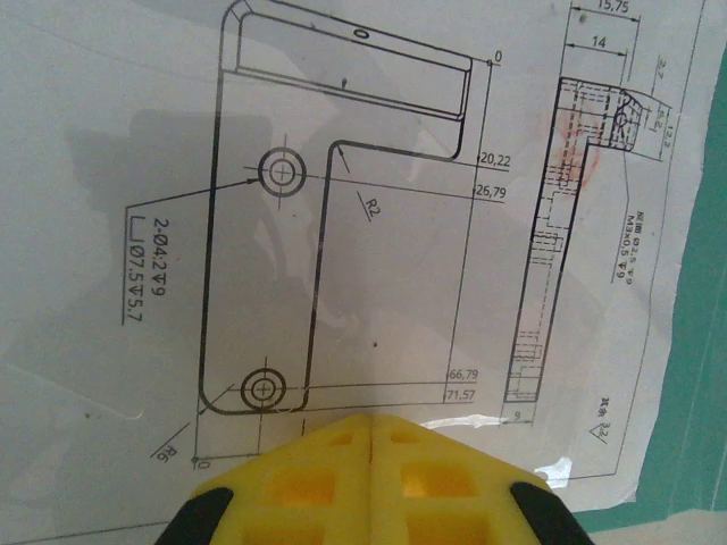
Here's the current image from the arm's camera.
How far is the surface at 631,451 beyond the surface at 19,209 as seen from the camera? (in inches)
2

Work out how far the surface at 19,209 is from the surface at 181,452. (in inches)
2

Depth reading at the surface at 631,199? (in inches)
4

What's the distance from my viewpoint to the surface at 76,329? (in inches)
3

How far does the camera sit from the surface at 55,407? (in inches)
3

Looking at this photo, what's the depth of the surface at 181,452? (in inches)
3

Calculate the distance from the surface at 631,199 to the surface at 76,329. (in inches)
5

